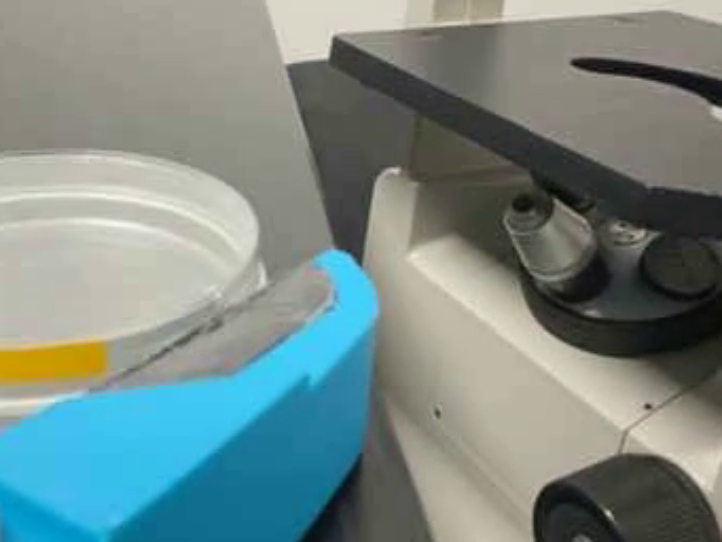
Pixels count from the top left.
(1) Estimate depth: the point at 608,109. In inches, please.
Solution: Somewhere near 11.1 in.
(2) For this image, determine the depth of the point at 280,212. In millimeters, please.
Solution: Maybe 269 mm.
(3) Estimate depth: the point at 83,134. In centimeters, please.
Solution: The depth is 32.1 cm.
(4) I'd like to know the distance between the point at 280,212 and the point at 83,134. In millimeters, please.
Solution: ~98 mm
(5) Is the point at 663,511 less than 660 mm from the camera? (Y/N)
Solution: Y.
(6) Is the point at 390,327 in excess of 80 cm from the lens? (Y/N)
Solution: N.
